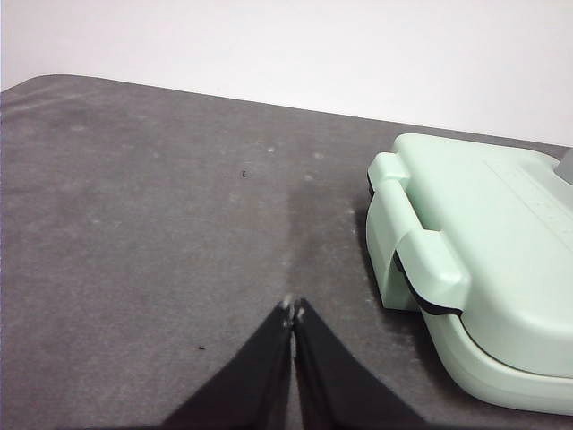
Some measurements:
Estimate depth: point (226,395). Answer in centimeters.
7 centimeters
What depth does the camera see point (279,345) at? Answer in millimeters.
91 millimeters
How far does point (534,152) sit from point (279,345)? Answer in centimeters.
40 centimeters
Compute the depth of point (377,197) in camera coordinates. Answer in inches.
13 inches
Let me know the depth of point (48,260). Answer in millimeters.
296 millimeters
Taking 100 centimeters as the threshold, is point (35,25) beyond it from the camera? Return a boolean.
false
